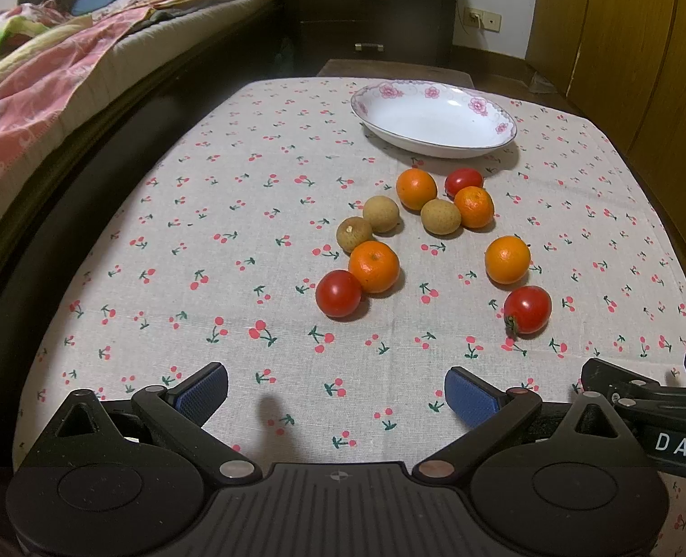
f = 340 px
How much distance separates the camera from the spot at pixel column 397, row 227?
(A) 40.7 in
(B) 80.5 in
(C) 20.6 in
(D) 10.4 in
(D)
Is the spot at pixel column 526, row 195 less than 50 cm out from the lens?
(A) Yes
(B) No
(A)
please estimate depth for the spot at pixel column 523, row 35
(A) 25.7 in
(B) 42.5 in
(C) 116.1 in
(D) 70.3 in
(B)
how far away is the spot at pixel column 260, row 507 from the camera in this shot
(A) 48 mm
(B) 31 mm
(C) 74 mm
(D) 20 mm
(A)
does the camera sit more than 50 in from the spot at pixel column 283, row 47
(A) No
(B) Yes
(A)
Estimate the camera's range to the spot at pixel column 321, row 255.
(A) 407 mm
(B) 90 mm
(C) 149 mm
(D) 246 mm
(D)
